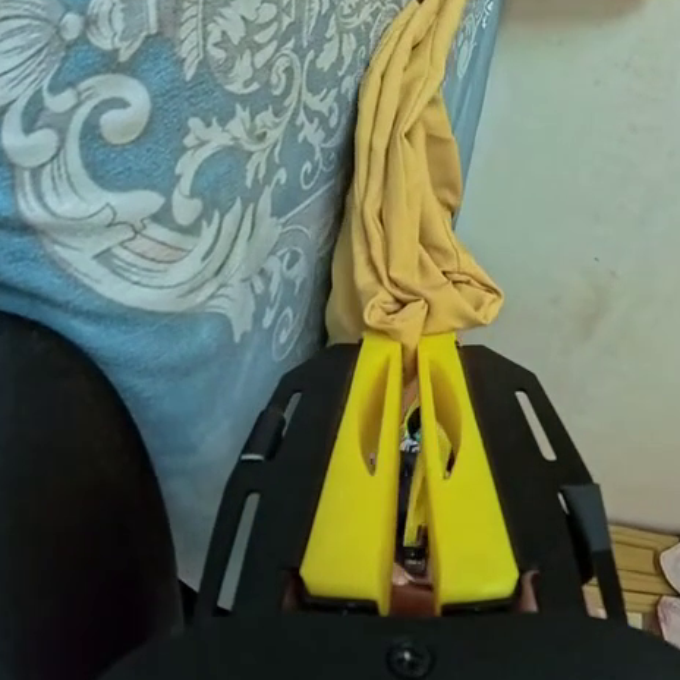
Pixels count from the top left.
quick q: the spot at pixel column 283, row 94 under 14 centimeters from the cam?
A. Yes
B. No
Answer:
B. No
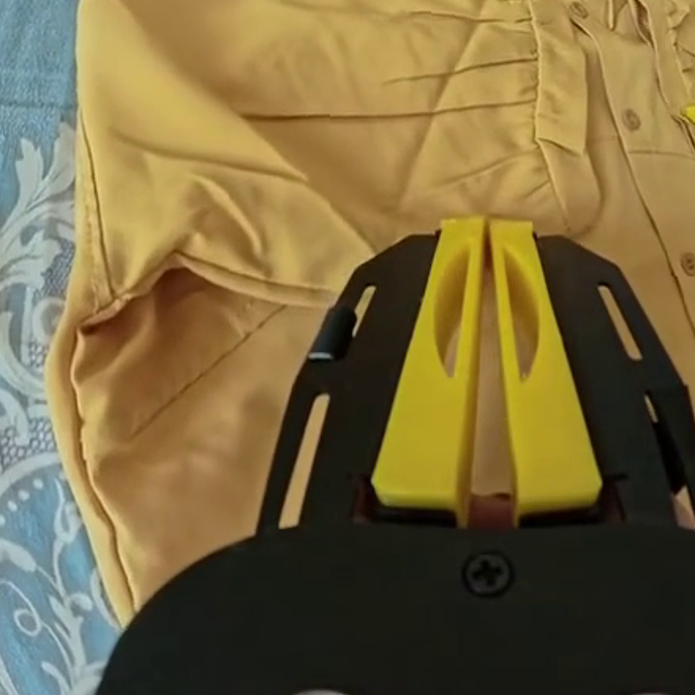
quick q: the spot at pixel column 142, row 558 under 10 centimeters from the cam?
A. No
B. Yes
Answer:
A. No
